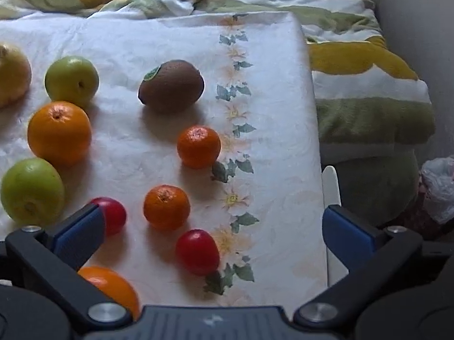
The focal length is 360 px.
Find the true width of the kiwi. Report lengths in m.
0.059 metres.
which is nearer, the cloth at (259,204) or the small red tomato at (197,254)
The small red tomato.
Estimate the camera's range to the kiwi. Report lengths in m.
0.326 metres.
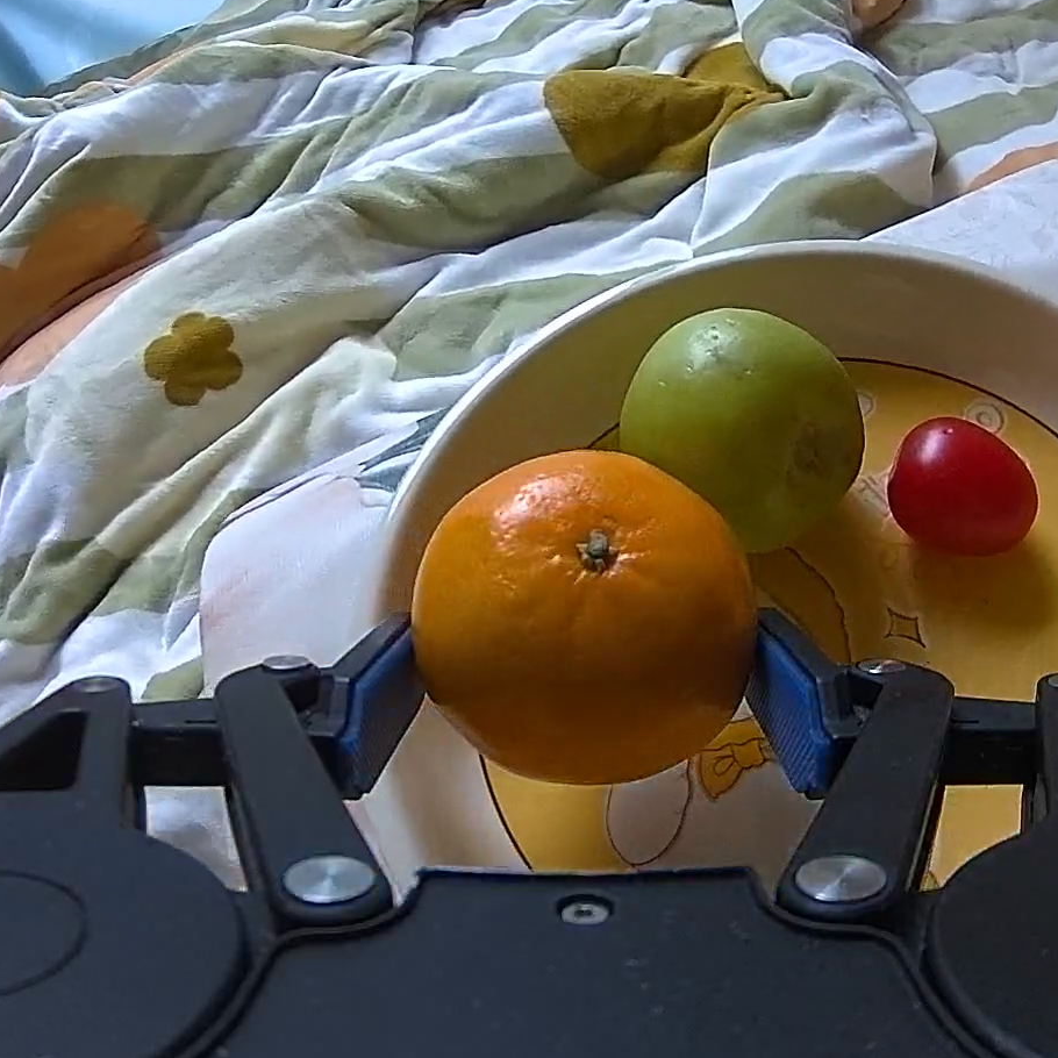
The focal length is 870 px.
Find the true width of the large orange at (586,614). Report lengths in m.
0.051 metres.
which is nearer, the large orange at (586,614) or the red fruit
The large orange.
